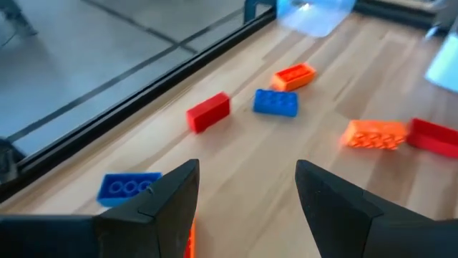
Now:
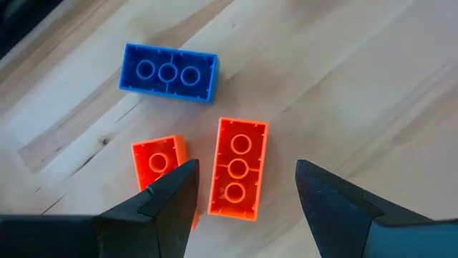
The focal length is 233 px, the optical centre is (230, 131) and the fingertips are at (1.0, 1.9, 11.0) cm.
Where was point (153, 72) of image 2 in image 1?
[120, 187]
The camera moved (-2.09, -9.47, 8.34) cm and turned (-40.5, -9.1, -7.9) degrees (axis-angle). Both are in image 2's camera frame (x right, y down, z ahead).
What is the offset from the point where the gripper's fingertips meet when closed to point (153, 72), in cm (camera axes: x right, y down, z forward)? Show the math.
Same point in image 1: (120, 187)
Lens distortion: small
Without the rotation = (120, 187) rotated by (40.5, 9.1, 7.9) degrees = (160, -1)
Shift in y = -1 − 72 = -73 px
Pixels from centre = -1 − 131 = -132 px
Depth = (focal length × move down − pixels from centre × move ahead) ÷ shift = (233 × (-9.47) − (-132) × 8.34) ÷ (-73) = (-2206.51 − (-1100.88)) ÷ (-73) = -1105.63 ÷ (-73) = 15.1 cm
Right of the camera = (x − centre x) × depth ÷ focal length = (153 − 230) × 15.1 ÷ 233 = -5.0 cm
Down from the camera = (y − centre y) × depth ÷ focal length = (72 − 131) × 15.1 ÷ 233 = -3.8 cm
Offset = (right, down, depth) − fingertips = (-5.0, -3.8, 15.1) − (1.0, 1.9, 11.0) = (-6.0, -5.7, 4.1) cm
Is that point where the fingertips would close? no
